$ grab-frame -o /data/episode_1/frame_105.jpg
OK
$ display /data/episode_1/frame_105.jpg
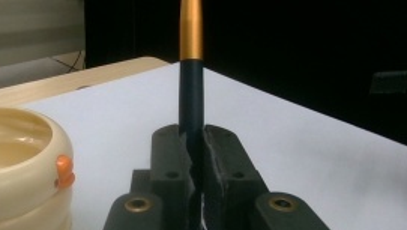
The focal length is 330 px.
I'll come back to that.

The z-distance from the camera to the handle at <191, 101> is 0.09 metres.
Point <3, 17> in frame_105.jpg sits 1.42 metres from the camera.
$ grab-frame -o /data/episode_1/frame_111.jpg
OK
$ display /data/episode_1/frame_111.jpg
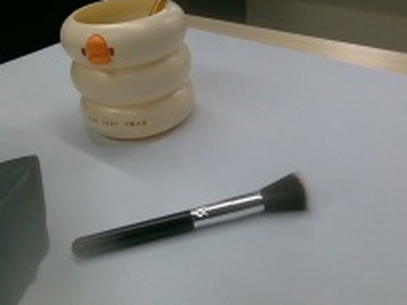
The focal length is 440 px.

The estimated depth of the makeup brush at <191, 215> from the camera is 0.27 metres.
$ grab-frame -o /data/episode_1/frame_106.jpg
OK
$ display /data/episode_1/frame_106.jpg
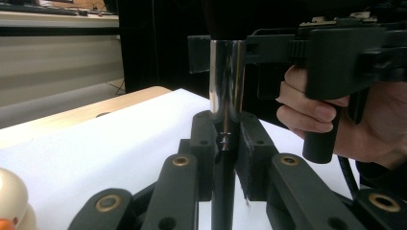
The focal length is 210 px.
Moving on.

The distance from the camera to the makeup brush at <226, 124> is 0.08 metres.
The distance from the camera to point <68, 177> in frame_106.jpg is 0.30 metres.
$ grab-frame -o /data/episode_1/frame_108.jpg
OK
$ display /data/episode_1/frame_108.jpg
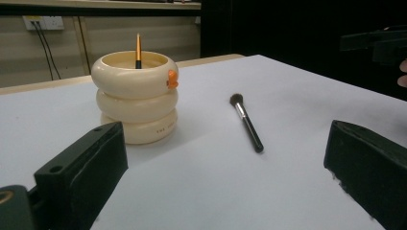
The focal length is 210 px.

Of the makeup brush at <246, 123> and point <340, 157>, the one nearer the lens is point <340, 157>.
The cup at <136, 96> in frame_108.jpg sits 0.23 metres from the camera.
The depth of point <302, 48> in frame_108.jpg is 1.10 metres.
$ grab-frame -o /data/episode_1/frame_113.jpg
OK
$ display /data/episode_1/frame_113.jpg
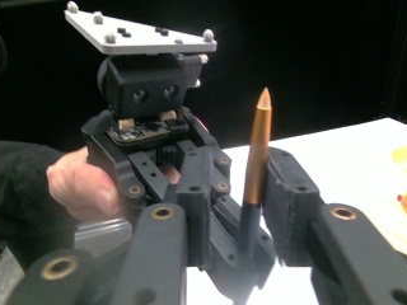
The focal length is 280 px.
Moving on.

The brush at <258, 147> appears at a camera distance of 0.09 metres.
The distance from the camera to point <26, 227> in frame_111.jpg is 0.08 metres.
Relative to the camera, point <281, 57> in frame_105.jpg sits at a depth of 1.12 metres.
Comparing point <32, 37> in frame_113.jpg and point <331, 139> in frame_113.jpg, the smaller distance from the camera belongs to point <331, 139> in frame_113.jpg.
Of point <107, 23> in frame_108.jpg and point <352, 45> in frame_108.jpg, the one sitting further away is point <107, 23> in frame_108.jpg.
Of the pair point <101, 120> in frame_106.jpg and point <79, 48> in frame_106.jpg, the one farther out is point <79, 48> in frame_106.jpg.
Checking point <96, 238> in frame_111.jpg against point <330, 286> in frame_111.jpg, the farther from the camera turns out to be point <96, 238> in frame_111.jpg.
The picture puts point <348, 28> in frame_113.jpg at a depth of 1.18 metres.
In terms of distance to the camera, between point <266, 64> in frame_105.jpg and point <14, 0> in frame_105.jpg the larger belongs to point <14, 0> in frame_105.jpg.
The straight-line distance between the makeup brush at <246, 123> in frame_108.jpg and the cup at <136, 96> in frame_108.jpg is 0.17 metres.
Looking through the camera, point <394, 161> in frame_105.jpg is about 0.49 metres away.
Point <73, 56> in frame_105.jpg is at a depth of 1.98 metres.
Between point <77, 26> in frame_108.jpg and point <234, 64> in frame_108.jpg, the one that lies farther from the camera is point <77, 26> in frame_108.jpg.
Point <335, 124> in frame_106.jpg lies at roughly 0.16 metres from the camera.
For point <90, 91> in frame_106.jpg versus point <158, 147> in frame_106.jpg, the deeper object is point <90, 91> in frame_106.jpg.
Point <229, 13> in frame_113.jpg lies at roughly 1.07 metres from the camera.
